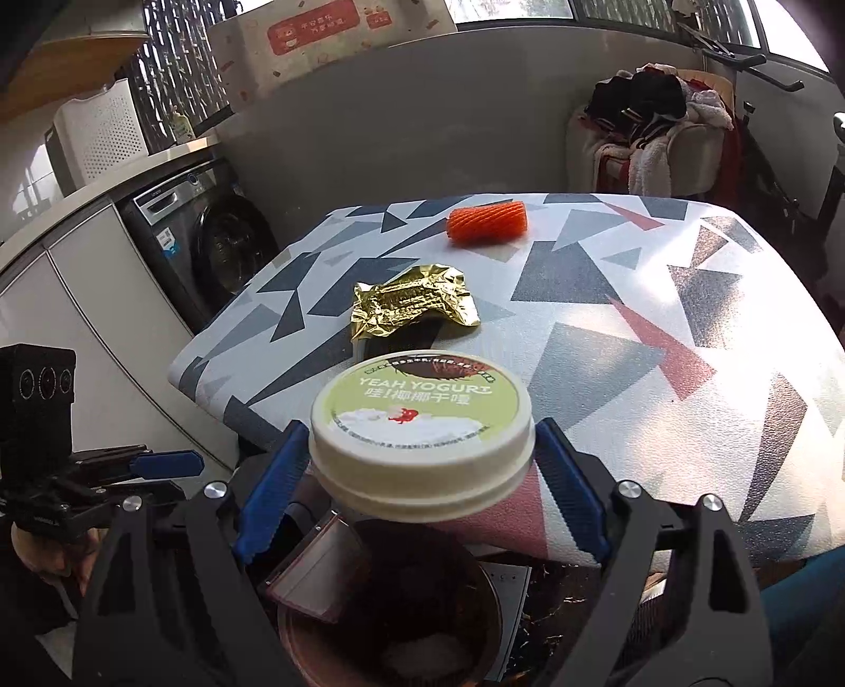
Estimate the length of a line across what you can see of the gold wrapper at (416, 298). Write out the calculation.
Actual size ≈ 12.9 cm
Opposite edges: (353, 306), (470, 292)
Apparent size = √((470 − 353)² + (306 − 292)²) = 118 px
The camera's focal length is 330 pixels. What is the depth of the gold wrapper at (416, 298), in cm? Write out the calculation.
Distance from the camera = focal length × actual size ÷ apparent size = 330 × 12.9 ÷ 118 = 36.1 cm
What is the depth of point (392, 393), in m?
0.112
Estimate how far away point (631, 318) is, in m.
0.259
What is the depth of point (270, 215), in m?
1.257
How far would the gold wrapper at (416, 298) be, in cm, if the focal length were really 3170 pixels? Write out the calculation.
Distance from the camera = focal length × actual size ÷ apparent size = 3170 × 12.9 ÷ 118 = 346.6 cm
